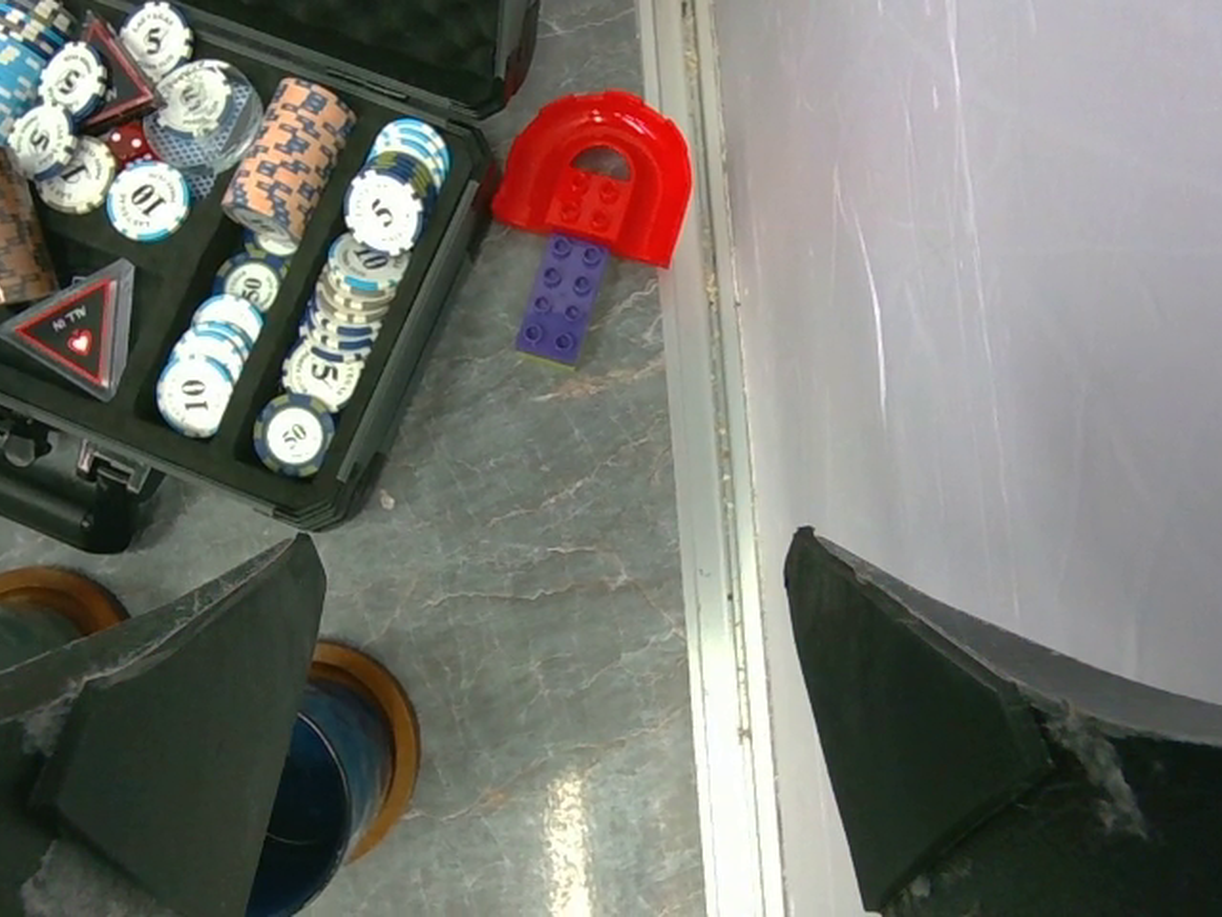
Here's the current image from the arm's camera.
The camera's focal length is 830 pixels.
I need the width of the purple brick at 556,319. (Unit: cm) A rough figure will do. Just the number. 3
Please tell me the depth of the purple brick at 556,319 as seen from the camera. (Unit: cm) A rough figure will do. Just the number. 42
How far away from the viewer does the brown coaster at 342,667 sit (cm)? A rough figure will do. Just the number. 41
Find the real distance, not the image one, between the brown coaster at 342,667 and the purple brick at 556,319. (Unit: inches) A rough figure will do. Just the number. 8
